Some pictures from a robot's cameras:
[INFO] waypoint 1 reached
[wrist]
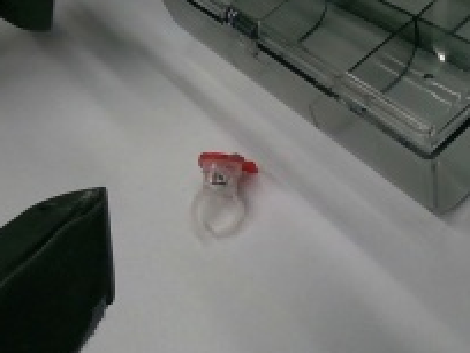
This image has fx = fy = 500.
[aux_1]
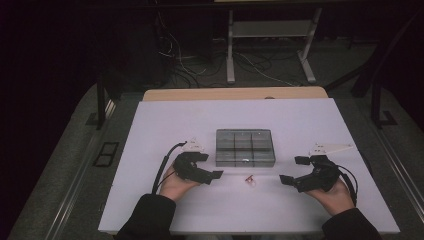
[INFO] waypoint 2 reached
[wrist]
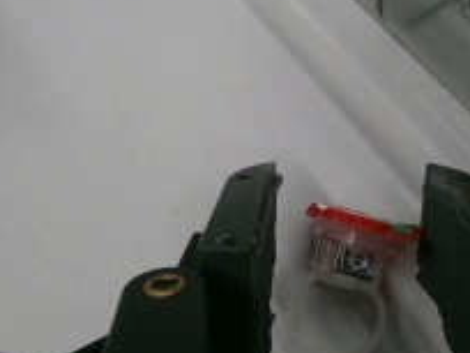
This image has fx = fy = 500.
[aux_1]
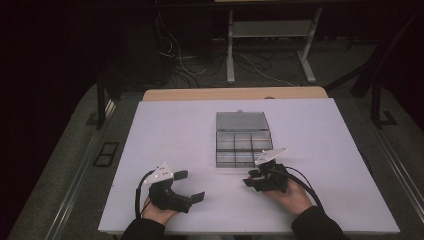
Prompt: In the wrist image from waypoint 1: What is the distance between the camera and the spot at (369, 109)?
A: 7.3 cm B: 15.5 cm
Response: B

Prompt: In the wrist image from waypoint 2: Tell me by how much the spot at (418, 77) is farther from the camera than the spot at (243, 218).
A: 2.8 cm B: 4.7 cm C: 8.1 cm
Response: B

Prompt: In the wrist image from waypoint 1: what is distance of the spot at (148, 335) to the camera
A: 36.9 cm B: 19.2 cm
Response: B

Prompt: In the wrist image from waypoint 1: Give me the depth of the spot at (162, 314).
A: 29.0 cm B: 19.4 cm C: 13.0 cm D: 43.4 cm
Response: B

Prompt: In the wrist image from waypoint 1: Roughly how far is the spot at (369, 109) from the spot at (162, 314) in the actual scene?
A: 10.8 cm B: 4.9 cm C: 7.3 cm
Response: A

